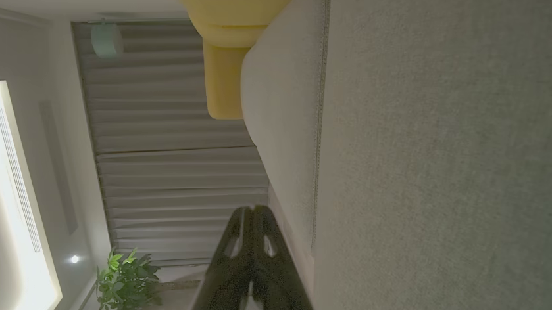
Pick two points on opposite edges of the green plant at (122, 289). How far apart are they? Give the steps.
Actual size ≈ 64.7 cm
Edge pixels: (97, 291), (159, 287)
Size in the image = sqrt((159 - 97)^2 + (291 - 287)^2) = 62 px
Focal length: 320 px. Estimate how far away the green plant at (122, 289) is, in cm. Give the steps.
Distance = focal length * actual size / size in the image = 320 * 64.7 / 62 = 333.9 cm
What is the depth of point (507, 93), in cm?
12.9
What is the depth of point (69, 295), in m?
3.715
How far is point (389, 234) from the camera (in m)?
0.221
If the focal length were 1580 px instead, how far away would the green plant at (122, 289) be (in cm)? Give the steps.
Distance = focal length * actual size / size in the image = 1580 * 64.7 / 62 = 1648.8 cm
